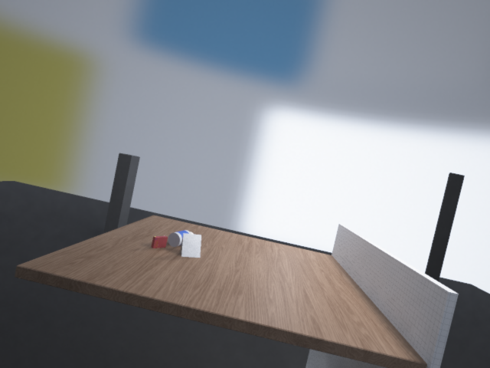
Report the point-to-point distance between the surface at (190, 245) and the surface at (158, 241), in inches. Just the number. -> 4
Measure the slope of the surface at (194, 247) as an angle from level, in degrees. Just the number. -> 66
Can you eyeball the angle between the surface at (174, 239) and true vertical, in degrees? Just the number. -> 1
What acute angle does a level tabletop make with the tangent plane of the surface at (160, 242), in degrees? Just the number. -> 90
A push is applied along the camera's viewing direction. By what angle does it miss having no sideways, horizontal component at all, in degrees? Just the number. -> 88
